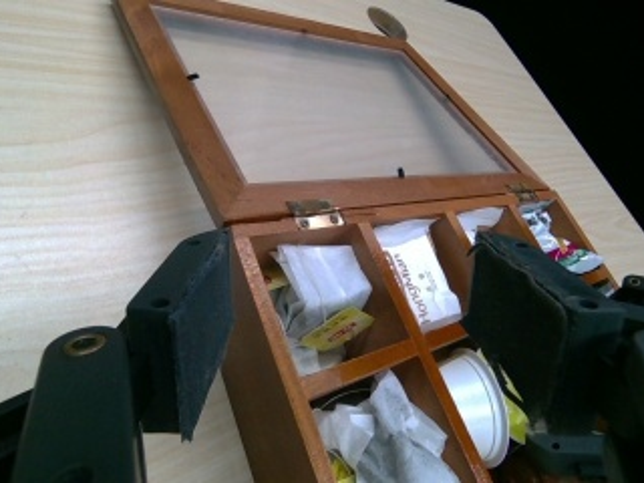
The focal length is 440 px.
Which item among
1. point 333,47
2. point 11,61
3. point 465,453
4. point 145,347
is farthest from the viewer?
point 333,47

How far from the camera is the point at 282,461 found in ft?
0.494

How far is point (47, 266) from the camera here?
17.3 centimetres

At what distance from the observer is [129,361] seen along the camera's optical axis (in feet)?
0.228

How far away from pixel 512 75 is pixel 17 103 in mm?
535

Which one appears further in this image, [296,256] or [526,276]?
[296,256]

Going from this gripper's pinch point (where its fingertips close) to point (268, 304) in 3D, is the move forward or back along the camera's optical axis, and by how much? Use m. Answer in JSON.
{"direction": "forward", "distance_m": 0.041}

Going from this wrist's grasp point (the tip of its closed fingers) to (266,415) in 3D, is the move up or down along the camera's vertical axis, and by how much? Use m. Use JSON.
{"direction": "down", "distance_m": 0.055}

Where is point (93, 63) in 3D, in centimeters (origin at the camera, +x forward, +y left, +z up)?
(23.5, 12.5, 9.7)

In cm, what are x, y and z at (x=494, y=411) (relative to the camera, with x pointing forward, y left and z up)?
(18.5, -7.3, -7.2)

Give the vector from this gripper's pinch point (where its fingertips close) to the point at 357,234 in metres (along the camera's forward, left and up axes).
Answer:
(0.084, -0.008, 0.011)

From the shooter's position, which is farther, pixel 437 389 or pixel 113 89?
pixel 113 89

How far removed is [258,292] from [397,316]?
63 millimetres

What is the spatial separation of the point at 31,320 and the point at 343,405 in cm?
12.2

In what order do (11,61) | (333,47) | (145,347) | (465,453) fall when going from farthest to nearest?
1. (333,47)
2. (11,61)
3. (465,453)
4. (145,347)

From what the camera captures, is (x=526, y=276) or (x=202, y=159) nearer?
(x=526, y=276)

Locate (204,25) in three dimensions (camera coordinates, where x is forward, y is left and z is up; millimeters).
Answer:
(291, 79, 145)

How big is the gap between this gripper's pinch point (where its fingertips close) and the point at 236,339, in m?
0.077

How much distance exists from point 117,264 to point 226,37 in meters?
0.186

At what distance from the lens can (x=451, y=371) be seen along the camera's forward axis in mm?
196

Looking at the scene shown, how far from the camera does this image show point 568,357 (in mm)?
68

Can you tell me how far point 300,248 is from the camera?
0.605 ft

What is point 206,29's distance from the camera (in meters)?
0.290

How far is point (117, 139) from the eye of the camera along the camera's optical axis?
0.718 feet

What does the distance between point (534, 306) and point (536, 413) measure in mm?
18

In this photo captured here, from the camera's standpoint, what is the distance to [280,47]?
317 millimetres

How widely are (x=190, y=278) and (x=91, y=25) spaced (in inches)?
9.39
